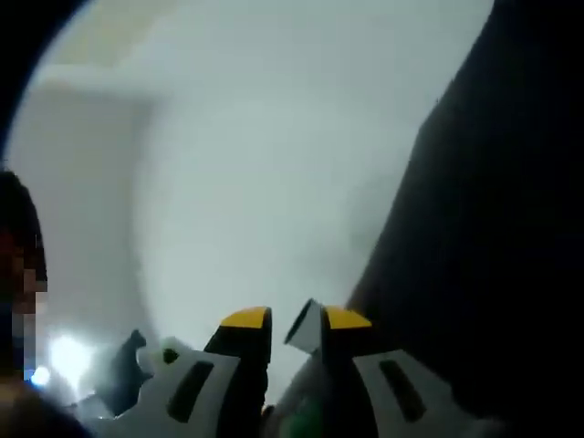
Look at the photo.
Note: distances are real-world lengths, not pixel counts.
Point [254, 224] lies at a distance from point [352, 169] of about three hundred eighty-six millimetres.
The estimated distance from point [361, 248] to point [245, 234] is four hundred nineteen millimetres.
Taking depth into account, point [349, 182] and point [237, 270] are five hundred forty-five millimetres apart.
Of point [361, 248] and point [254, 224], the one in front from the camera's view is point [361, 248].
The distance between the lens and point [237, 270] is seven hundred fifty millimetres.
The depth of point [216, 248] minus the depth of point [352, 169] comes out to two hundred thirty-four millimetres.
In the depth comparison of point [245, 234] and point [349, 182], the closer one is point [349, 182].
